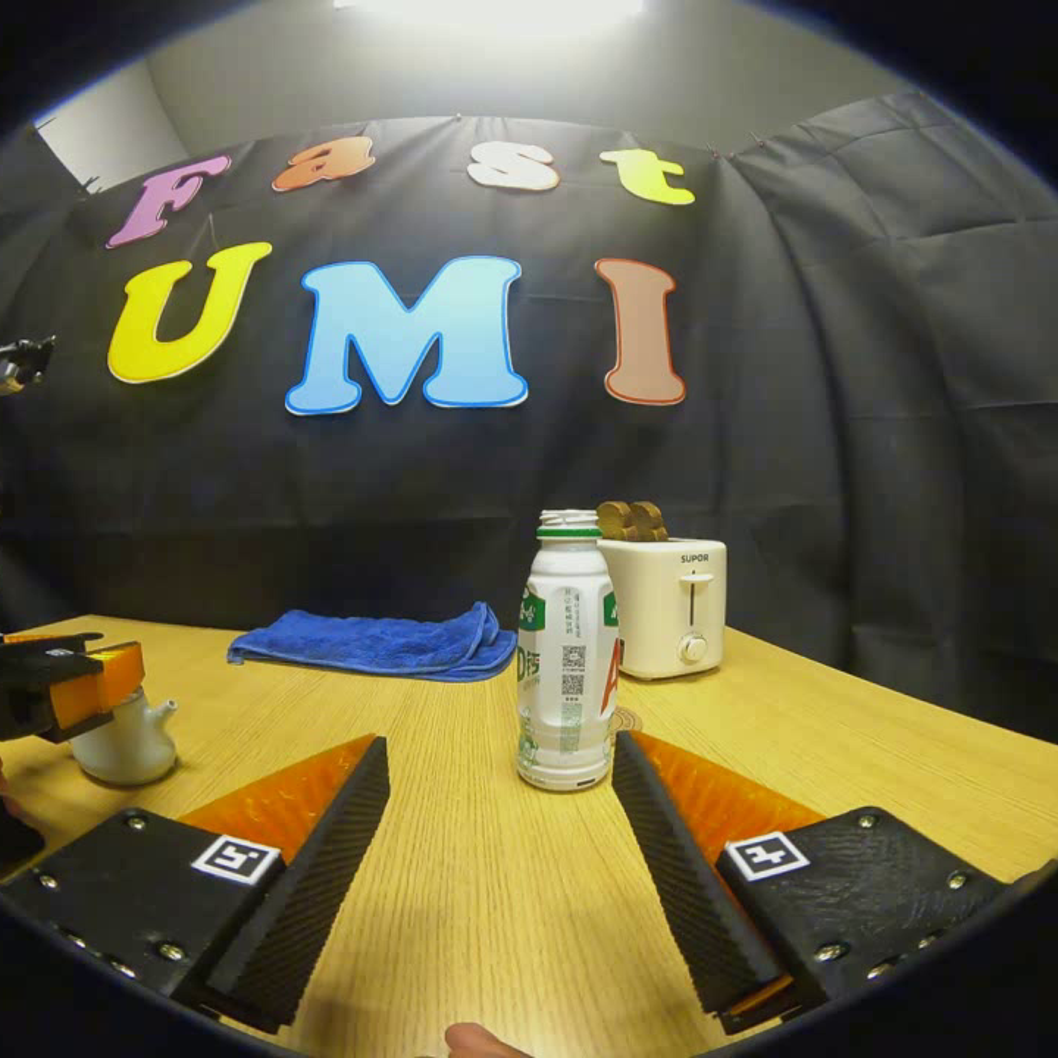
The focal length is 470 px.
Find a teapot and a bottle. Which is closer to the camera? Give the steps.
Teapot: at (127, 742), depth ≈ 20.1 cm
Bottle: at (566, 654), depth ≈ 26.2 cm
Depths: 20.1 < 26.2
Closer: teapot
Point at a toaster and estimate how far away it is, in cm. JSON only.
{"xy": [673, 603], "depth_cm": 46.1}
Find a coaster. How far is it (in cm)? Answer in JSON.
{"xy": [626, 720], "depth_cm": 37.5}
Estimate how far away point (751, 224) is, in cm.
67.3
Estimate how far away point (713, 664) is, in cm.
47.7
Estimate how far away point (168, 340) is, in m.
0.610
